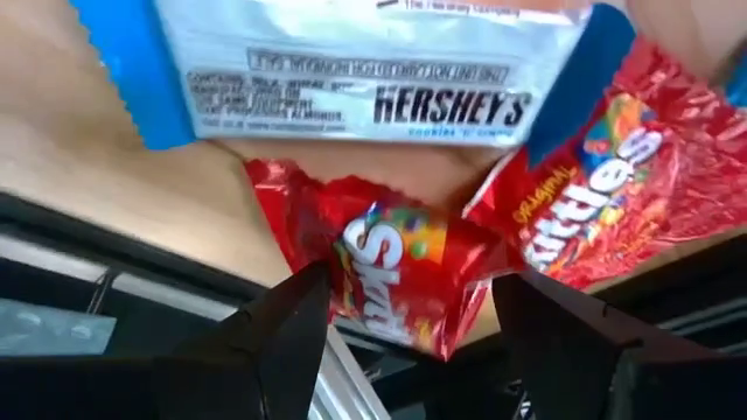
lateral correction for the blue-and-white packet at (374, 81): Left.
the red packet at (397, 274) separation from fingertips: 17 mm.
